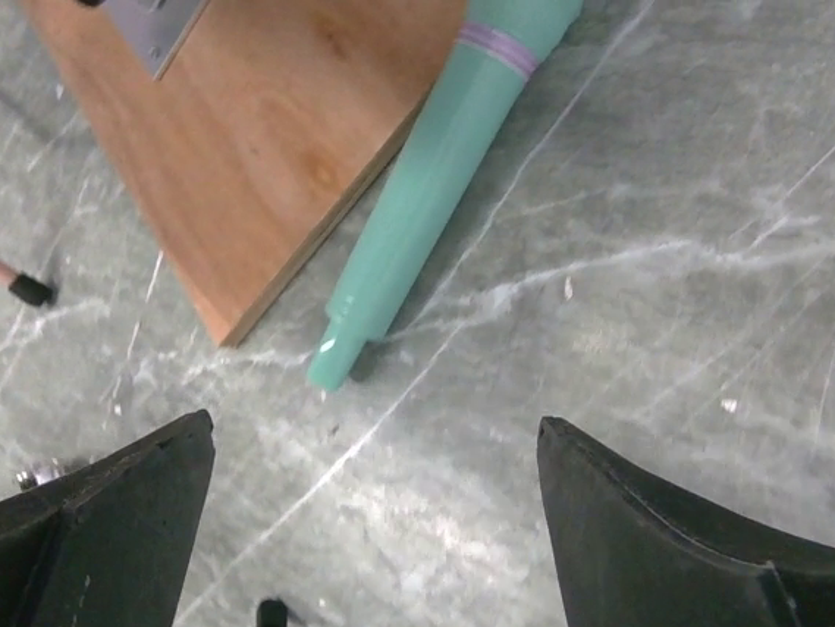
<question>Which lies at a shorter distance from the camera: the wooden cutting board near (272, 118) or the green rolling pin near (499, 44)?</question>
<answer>The green rolling pin.</answer>
